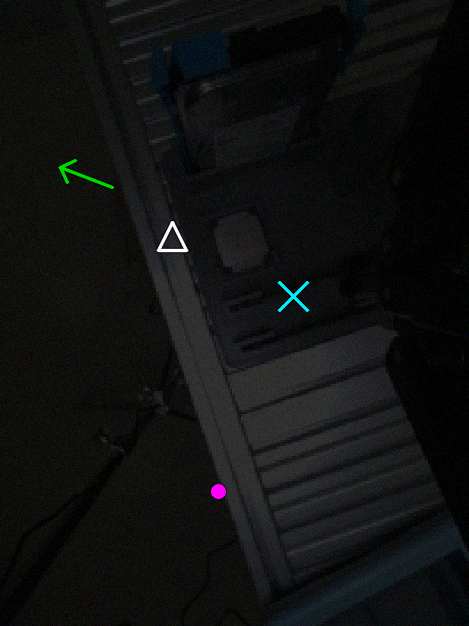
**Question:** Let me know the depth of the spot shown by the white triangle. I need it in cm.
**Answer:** 35.4 centimetres

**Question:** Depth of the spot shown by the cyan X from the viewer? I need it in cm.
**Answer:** 34.8 centimetres

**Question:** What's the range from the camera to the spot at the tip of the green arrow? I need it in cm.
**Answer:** 118.8 centimetres

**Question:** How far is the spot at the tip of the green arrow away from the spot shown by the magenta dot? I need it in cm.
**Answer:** 110.8 centimetres

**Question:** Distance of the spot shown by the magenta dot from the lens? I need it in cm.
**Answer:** 115.9 centimetres

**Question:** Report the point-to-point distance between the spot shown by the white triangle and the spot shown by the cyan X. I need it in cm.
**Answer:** 12.4 centimetres

